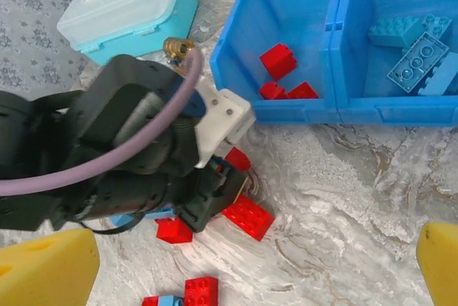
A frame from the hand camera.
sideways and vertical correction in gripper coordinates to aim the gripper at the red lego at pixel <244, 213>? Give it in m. Left by 0.011 m; down by 0.188 m.
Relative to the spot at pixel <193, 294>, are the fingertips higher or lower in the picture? Higher.
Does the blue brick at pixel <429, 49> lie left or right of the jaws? Right.
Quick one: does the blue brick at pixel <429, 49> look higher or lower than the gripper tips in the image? Higher.
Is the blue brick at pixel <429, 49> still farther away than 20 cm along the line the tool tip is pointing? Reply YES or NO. YES.
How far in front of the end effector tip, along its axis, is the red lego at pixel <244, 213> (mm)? 223 mm.
